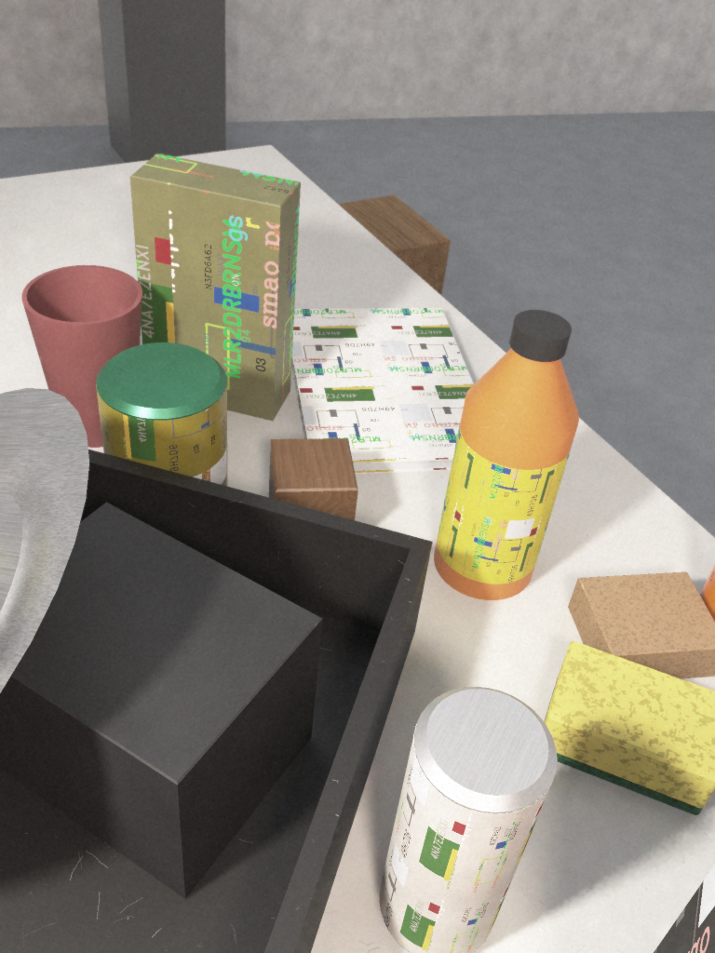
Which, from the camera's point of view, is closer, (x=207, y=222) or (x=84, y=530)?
(x=84, y=530)

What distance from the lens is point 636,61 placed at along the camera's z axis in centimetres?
324.0

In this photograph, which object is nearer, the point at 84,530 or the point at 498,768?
the point at 498,768

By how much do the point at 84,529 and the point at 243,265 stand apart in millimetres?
237

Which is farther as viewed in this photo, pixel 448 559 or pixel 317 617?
pixel 448 559

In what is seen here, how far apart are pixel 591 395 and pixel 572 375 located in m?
0.078

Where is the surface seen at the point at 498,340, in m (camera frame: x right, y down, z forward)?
(0.320, -0.309, 2.123)

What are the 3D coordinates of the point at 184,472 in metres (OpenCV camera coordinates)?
(-0.100, -0.002, 0.543)

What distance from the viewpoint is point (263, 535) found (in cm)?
52.4

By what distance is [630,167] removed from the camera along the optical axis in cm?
296.9

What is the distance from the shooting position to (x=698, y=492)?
177.4 cm

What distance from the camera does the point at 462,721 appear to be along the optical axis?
34.8cm

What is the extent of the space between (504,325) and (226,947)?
1.896 metres

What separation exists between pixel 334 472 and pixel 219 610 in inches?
6.84

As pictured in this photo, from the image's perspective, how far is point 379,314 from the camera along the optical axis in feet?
2.625

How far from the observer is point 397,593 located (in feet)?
1.552

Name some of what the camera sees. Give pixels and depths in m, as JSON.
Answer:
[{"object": "cup", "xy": [82, 342], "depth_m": 0.585}]

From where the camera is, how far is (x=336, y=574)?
0.527 metres
